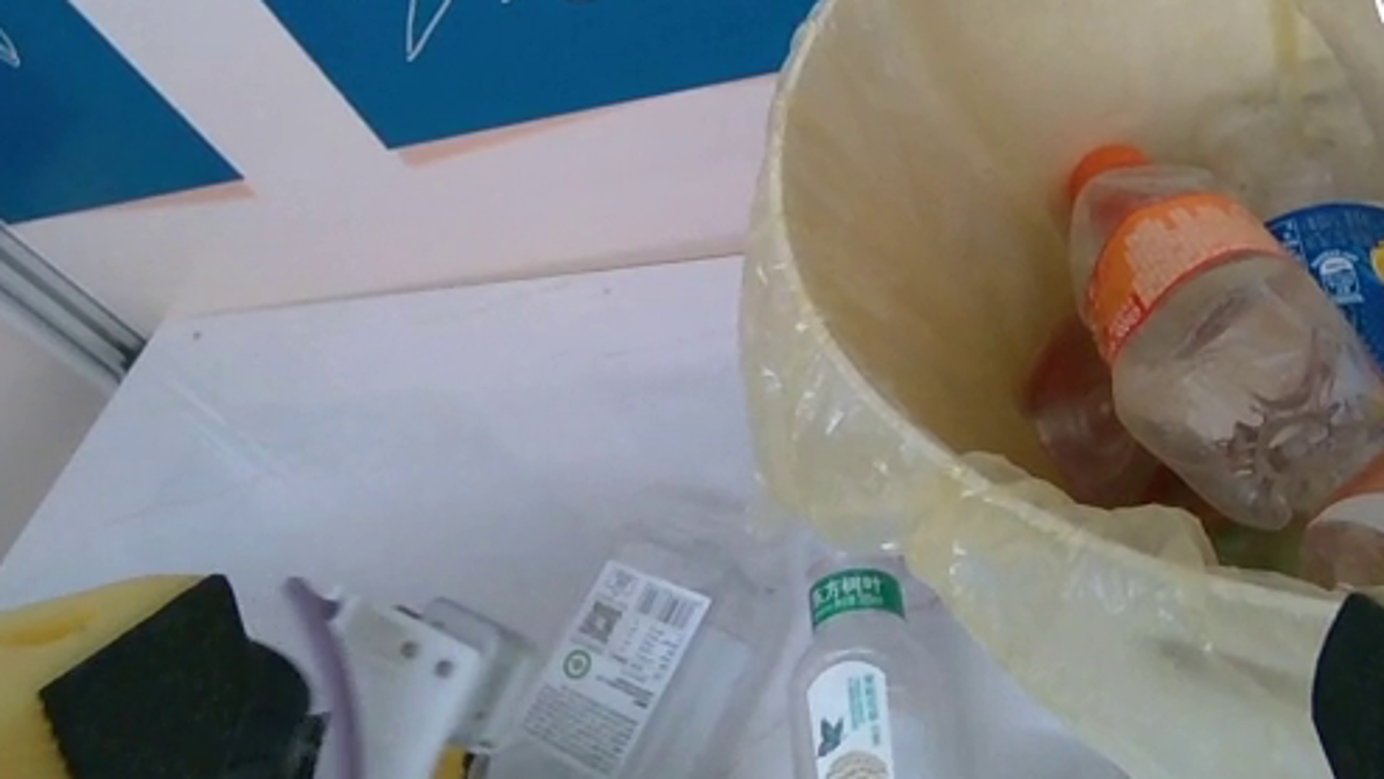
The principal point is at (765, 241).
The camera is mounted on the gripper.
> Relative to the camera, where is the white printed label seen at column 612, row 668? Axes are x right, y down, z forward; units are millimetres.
[-66, 184, 473]
